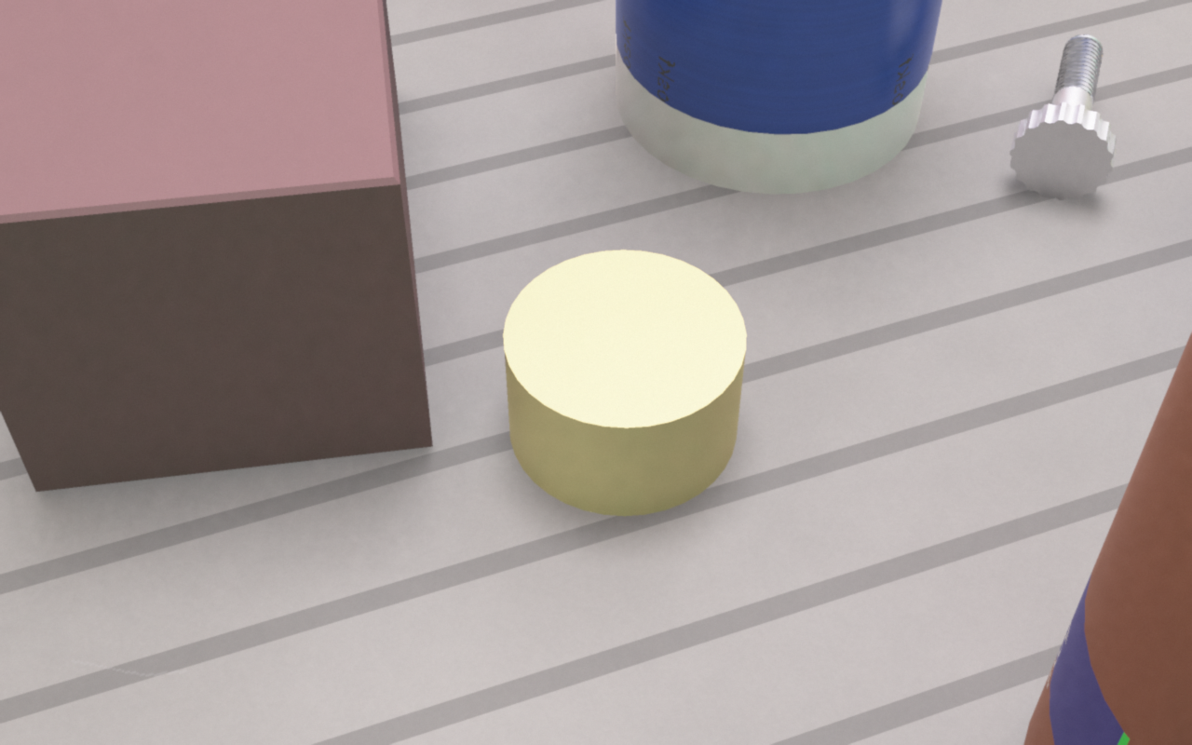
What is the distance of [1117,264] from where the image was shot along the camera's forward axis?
29.2cm

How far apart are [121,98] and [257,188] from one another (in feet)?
0.100

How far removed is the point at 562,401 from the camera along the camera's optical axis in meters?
0.239

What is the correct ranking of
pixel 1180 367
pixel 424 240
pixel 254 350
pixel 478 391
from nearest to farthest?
pixel 1180 367
pixel 254 350
pixel 478 391
pixel 424 240

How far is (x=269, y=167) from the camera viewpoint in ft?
0.719

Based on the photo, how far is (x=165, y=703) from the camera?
0.230 metres

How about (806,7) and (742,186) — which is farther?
(742,186)

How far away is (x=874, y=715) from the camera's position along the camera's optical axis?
0.229 metres

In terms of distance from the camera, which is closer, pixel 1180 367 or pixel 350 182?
pixel 1180 367

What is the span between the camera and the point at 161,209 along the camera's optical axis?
8.47 inches

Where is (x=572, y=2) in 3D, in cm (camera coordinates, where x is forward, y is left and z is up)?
(34.7, 0.5, 8.3)

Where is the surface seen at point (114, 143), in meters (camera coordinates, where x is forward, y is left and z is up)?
(0.223, 0.069, 0.033)

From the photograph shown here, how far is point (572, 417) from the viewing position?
0.237m

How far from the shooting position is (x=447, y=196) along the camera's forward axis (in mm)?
304

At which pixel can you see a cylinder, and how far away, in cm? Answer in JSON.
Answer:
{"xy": [624, 381], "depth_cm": 24.2}

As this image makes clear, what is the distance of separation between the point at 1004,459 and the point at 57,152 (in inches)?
6.18

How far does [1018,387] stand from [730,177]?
0.070m

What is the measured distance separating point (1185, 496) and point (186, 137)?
0.143 metres
